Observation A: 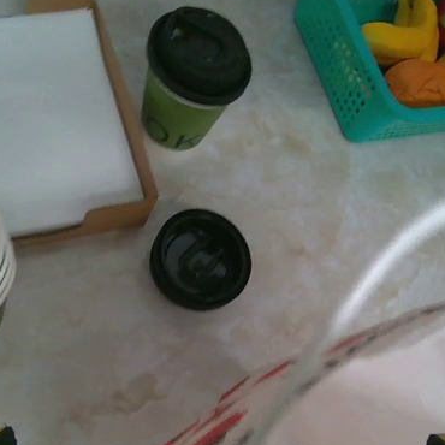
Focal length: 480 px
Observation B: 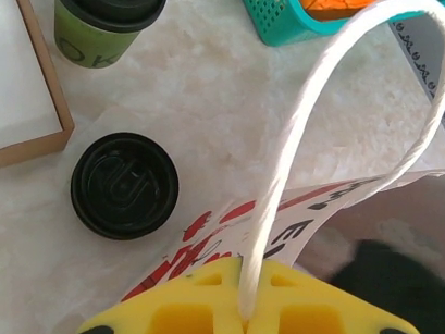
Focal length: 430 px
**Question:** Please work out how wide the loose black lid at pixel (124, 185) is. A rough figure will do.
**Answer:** 9 centimeters

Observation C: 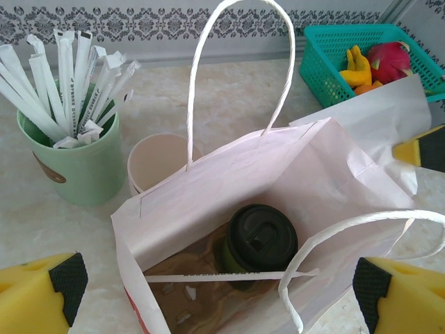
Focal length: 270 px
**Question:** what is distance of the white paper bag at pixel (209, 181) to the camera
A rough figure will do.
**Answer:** 23 centimeters

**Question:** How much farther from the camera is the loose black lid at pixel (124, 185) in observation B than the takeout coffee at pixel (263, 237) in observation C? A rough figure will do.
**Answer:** 5 centimeters

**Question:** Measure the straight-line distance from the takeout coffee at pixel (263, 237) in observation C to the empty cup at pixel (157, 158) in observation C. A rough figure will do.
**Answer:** 16 centimeters

